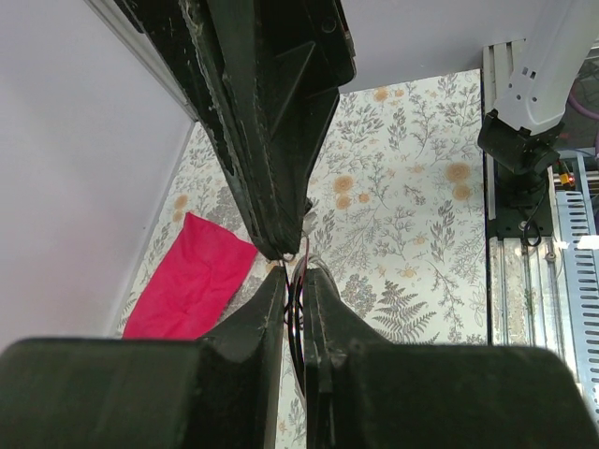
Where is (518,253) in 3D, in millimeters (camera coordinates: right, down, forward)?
(309, 33, 514)

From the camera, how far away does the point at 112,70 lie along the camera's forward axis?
80.2 cm

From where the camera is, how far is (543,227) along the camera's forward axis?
51.0cm

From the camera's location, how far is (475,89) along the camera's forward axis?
67.1 cm

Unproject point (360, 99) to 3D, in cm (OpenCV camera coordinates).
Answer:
(12.7, -28.0, 77.9)

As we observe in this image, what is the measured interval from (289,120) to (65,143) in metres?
0.75

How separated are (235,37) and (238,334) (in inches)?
3.11

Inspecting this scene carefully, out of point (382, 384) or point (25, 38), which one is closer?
point (382, 384)

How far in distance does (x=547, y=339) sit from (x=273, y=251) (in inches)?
19.08

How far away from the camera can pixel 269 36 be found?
0.13m

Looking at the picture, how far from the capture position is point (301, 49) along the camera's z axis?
134mm

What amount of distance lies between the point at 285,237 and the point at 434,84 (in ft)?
2.37

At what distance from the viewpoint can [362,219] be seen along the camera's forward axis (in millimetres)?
643

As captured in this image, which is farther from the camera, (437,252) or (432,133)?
(432,133)

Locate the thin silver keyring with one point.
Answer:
(298, 302)

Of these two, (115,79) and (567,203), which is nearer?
(567,203)

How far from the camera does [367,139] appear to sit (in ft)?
2.37

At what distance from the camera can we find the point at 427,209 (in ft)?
1.97
